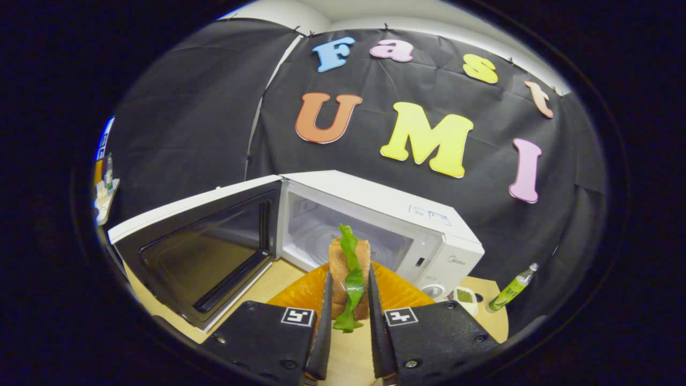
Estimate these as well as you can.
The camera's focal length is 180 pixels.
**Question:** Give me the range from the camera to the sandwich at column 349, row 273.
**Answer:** 11.1 cm.

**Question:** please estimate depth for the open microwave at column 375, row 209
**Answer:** 27.5 cm.

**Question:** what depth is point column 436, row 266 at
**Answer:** 22.8 cm.

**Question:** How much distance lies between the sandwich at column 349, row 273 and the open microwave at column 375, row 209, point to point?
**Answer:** 17.5 cm.

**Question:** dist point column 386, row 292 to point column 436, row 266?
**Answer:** 19.3 cm.

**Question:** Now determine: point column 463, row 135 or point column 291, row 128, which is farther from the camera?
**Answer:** Point column 291, row 128.

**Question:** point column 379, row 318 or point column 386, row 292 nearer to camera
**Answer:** Point column 379, row 318.

